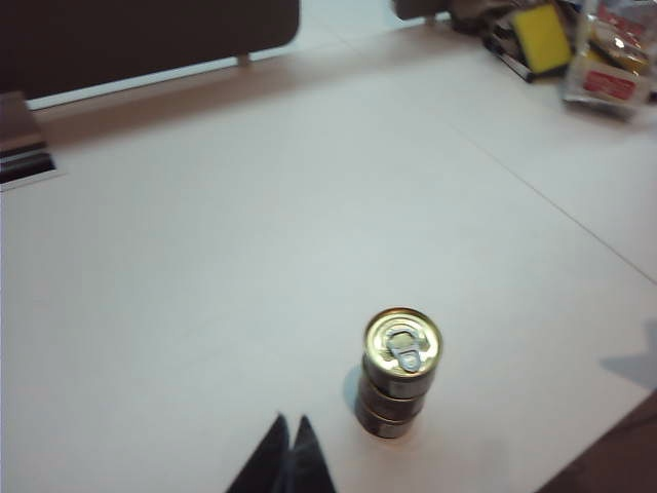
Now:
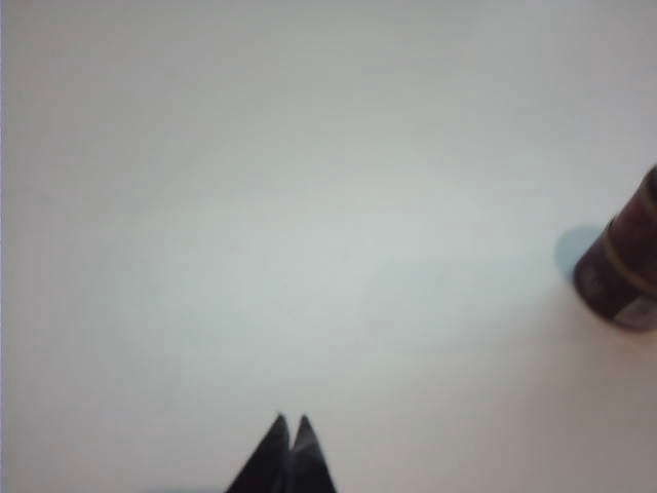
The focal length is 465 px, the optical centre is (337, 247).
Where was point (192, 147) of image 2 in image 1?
[70, 369]
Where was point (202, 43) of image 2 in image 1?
[62, 266]
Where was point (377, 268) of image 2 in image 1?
[223, 433]
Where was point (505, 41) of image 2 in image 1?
[298, 211]
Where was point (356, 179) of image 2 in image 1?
[201, 362]
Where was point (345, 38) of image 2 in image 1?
[179, 235]
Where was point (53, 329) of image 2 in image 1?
out of view
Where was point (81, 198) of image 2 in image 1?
out of view
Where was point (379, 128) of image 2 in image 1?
[214, 313]
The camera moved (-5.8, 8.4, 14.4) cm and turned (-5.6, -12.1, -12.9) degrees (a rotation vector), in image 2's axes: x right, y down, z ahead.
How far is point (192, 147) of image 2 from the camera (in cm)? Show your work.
Same point in image 1: (70, 369)
Lens distortion: small
With the camera's turn undone = (70, 369) rotated by (5.6, 12.1, 12.9) degrees = (177, 267)
Parallax in y = 267 - 147 = 120 px
Pixels from centre = 267 - 247 = 20 px
Depth = (focal length × move down - pixels from centre × move ahead) / parallax = (465 × 8.4 - 20 × 14.4) / 120 = (3906 - 288) / 120 = 3618 / 120 = 30.1 cm
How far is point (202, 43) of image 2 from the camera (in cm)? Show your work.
Same point in image 1: (62, 266)
Lens distortion: small
With the camera's turn undone = (62, 266) rotated by (5.6, 12.1, 12.9) degrees = (187, 175)
Parallax in y = 175 - 43 = 132 px
Pixels from centre = 175 - 247 = -72 px
Depth = (focal length × move down - pixels from centre × move ahead) / parallax = (465 × 8.4 - (-72) × 14.4) / 132 = (3906 - (-1036.8)) / 132 = 4942.8 / 132 = 37.4 cm
